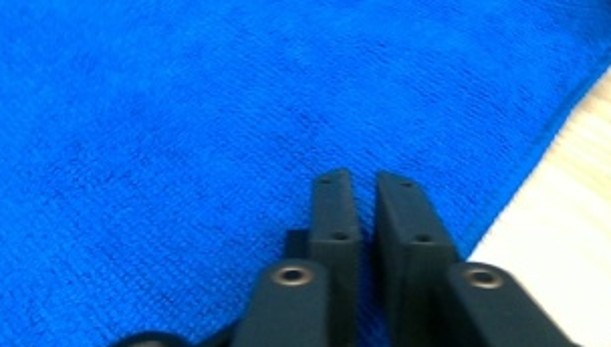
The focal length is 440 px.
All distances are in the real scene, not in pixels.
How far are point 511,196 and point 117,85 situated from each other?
0.373 ft

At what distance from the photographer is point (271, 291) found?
0.216 feet

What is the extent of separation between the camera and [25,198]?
0.332 feet

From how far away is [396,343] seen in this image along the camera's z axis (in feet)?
0.250

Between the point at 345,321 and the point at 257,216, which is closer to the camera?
the point at 345,321

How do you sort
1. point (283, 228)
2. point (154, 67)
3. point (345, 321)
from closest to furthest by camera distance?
point (345, 321) < point (283, 228) < point (154, 67)

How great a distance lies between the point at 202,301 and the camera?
90 mm

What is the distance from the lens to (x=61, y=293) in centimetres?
9.1

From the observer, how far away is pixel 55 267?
9.4cm

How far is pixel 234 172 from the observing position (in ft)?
0.350

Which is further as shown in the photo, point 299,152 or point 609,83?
point 609,83

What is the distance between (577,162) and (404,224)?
0.084 meters

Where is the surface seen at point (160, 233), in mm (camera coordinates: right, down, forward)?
(-32, 13, 98)

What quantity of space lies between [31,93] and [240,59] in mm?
59

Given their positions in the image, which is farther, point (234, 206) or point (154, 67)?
point (154, 67)

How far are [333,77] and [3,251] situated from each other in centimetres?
9.9

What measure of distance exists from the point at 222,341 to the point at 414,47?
0.117m

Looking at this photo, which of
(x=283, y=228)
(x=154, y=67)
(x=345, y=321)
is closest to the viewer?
(x=345, y=321)

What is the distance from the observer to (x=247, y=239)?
97 millimetres

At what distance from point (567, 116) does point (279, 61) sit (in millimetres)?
93

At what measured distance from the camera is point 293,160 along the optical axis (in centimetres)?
11.0

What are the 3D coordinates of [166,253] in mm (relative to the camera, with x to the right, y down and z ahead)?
(-30, 17, 95)

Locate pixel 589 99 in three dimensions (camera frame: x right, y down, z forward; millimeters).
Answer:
(95, -25, 142)
